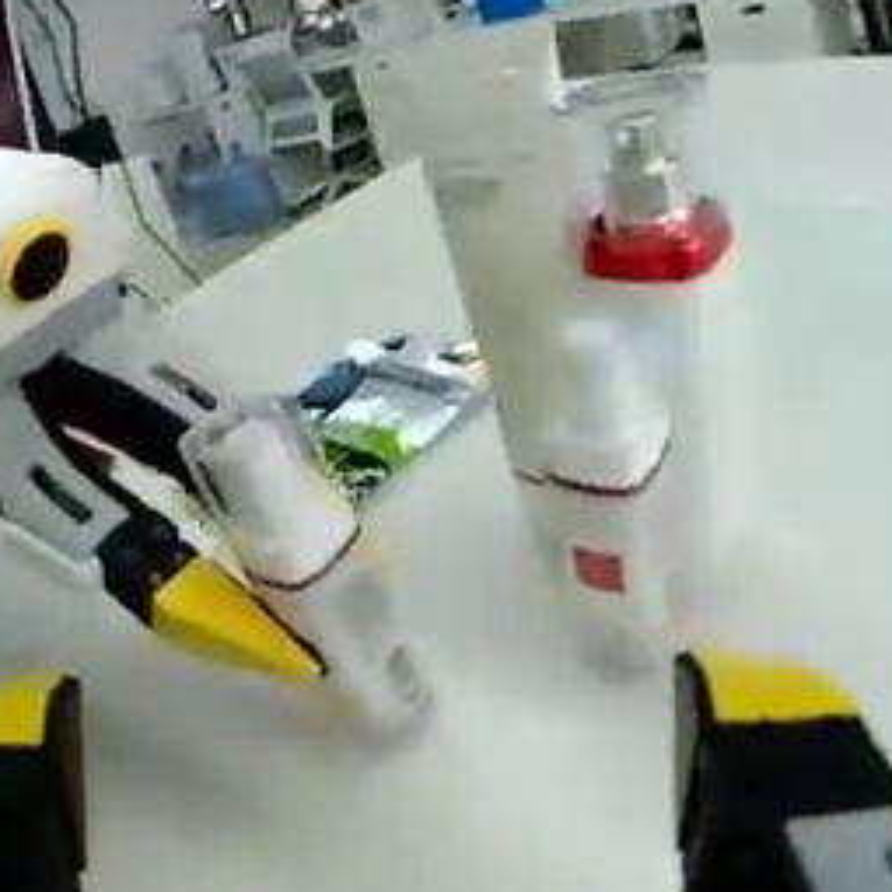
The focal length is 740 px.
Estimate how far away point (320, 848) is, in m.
0.182
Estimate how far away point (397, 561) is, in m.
0.291
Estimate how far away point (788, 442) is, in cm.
27.0
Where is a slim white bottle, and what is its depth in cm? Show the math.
Position in the image: (292, 529)
Edges: (260, 599), (369, 542)
Size in pixels = sqrt((369 - 260)^2 + (599 - 542)^2) = 123 px
True size ≈ 3.1 cm
Depth = focal length * true size / size in pixels = 740 * 3.1 / 123 = 18.7 cm
